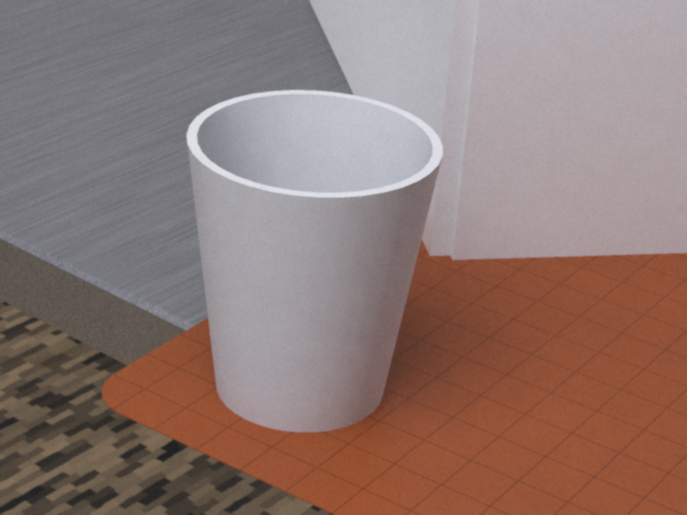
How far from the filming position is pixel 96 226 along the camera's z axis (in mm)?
672

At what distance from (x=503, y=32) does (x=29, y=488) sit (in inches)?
58.45

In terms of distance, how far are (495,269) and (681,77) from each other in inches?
3.76

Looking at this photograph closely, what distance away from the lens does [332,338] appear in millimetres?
539

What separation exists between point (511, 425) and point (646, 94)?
0.479ft

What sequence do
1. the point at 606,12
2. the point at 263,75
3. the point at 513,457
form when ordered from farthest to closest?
the point at 263,75 > the point at 606,12 > the point at 513,457

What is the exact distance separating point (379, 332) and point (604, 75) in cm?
15.1

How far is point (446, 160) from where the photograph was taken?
2.132 feet

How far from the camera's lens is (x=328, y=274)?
0.524m

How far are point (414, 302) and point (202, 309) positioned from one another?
7.4 centimetres

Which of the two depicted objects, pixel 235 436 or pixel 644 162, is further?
pixel 644 162

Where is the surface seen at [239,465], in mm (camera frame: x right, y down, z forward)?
(-31, 62, 541)

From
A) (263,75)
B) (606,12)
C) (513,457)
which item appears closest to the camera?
(513,457)

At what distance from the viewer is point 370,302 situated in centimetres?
53.7

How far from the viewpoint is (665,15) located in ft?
2.081

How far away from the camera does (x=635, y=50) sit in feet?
2.095

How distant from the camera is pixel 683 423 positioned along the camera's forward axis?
57.8cm

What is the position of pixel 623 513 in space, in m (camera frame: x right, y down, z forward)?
(0.082, 0.075, 0.532)

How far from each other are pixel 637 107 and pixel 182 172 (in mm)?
183

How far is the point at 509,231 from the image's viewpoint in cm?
66.5

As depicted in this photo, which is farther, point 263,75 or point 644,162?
point 263,75

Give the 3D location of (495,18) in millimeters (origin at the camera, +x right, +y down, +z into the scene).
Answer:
(52, -82, 623)
